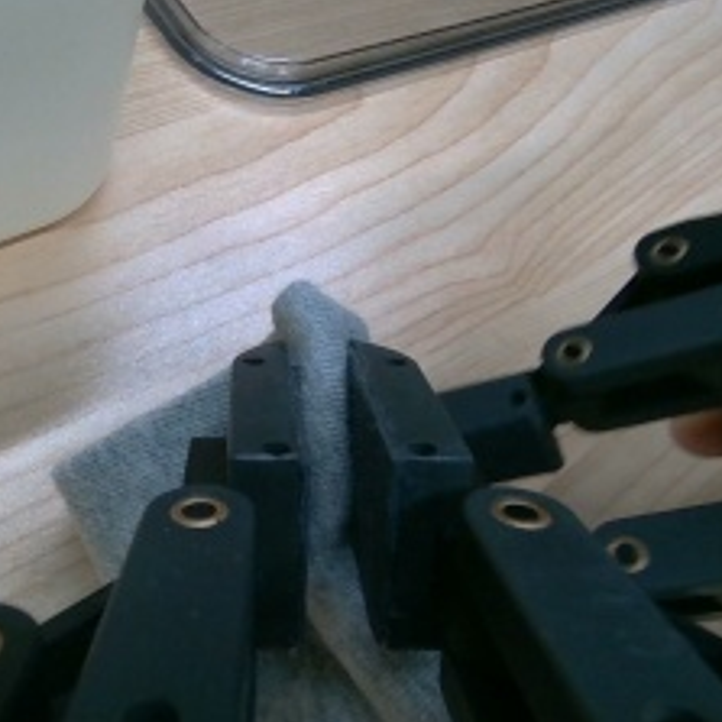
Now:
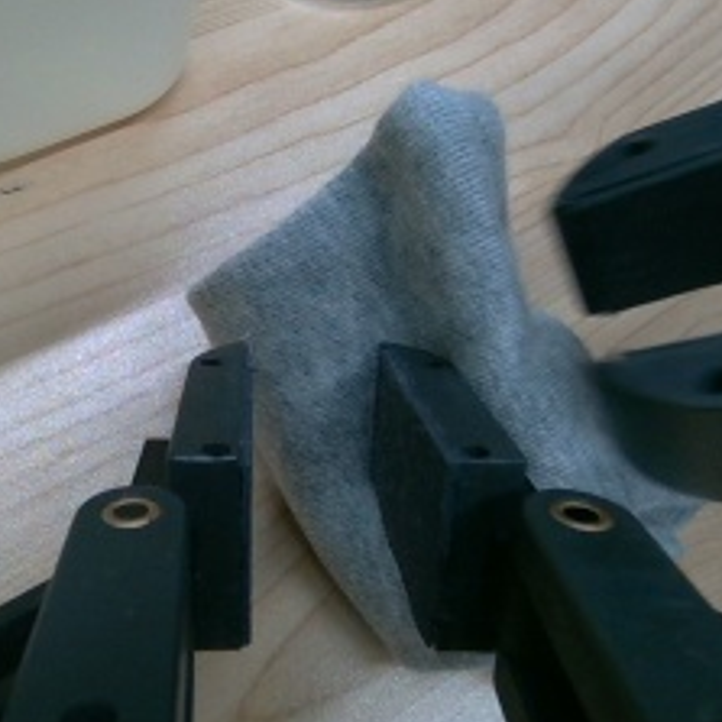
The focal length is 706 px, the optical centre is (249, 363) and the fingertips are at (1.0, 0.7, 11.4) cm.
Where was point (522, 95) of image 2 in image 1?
[440, 208]
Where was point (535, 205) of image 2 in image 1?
[448, 324]
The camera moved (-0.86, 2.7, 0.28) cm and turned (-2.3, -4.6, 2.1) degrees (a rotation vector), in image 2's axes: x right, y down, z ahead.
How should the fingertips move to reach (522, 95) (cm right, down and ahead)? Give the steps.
In image 1: (440, 208)
Lens distortion: small
With the camera's turn undone = (440, 208) rotated by (2.3, 4.6, -2.1) degrees = (498, 165)
Shift in y = 165 - 95 = 70 px
Pixels from centre = 165 - 363 = -198 px
Depth = (focal length * move down - pixels from centre * move ahead) / shift = (706 * 2.7 - (-198) * 0.28) / 70 = (1906.2 - (-55.44)) / 70 = 1961.64 / 70 = 28.0 cm
Right of the camera: about 11.0 cm
Down from the camera: about -10.8 cm
Offset = (right, down, depth) - fingertips = (11.0, -10.8, 28.0) - (1.0, 0.7, 11.4) = (10.0, -11.5, 16.6) cm
Is that point where the fingertips would close? no
